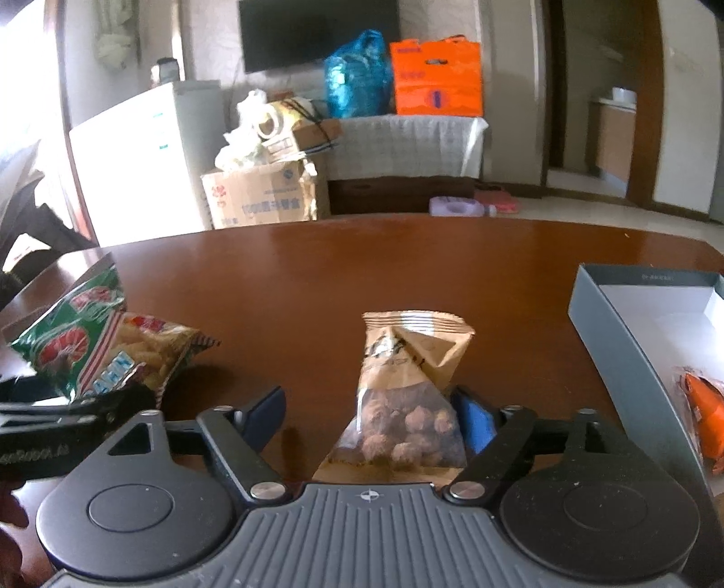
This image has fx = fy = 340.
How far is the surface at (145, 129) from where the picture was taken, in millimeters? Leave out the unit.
1228
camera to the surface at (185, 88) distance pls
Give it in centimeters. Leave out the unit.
122.1
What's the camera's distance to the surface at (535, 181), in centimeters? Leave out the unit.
183.0
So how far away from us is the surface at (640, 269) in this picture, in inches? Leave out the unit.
7.2
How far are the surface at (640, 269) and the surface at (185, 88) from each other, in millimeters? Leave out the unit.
1856
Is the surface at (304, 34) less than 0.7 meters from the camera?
Nope.
